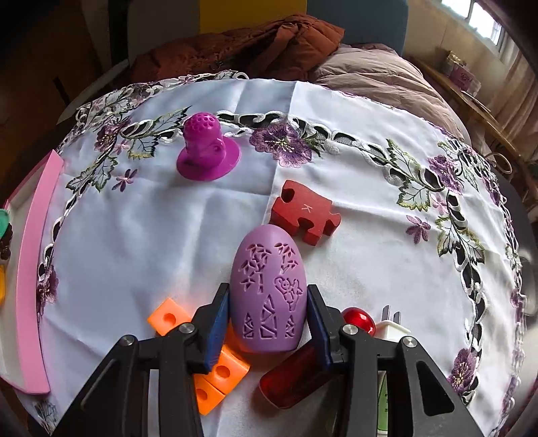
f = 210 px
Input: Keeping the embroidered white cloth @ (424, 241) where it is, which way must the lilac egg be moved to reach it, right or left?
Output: Right
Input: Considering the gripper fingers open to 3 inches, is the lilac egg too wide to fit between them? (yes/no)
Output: No
